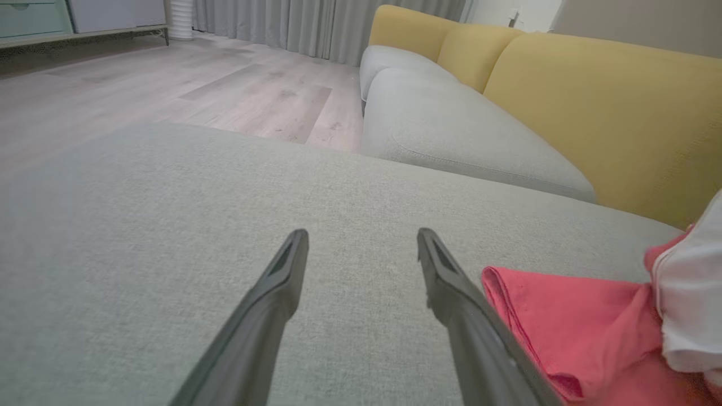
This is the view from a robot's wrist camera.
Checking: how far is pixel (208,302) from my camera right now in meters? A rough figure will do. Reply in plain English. Close to 0.18 m.
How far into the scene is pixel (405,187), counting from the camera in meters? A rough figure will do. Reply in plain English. Roughly 0.35 m.
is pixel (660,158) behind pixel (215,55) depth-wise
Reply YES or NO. NO
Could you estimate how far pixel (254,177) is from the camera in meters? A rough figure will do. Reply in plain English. The depth is 0.30 m.
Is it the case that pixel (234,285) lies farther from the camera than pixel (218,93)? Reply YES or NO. NO
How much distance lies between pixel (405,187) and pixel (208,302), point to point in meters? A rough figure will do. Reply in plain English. 0.25 m
